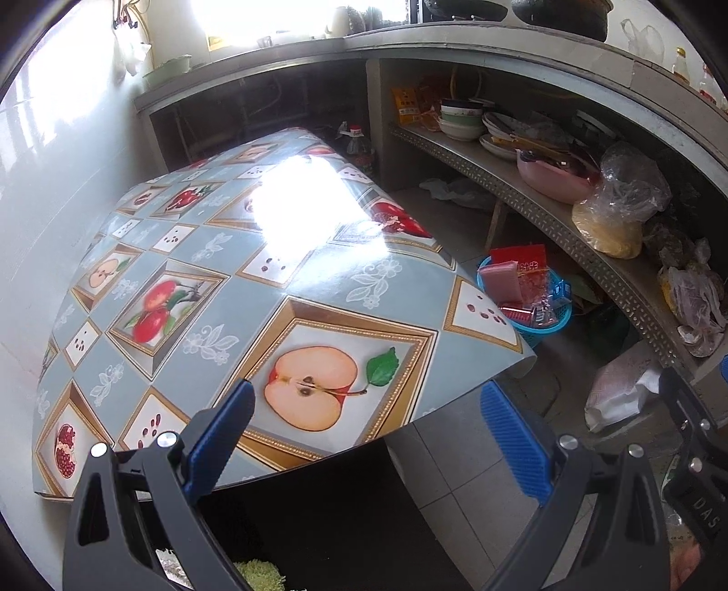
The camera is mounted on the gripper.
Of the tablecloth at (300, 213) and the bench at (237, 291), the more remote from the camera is the tablecloth.
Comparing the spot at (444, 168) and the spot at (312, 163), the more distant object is the spot at (444, 168).
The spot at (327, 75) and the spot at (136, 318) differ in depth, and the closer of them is the spot at (136, 318).
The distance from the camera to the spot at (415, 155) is 1135 mm.
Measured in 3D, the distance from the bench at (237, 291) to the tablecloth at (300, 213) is 135 mm.
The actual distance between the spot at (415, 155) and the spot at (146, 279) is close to 1195 mm.
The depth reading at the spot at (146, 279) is 279 mm.
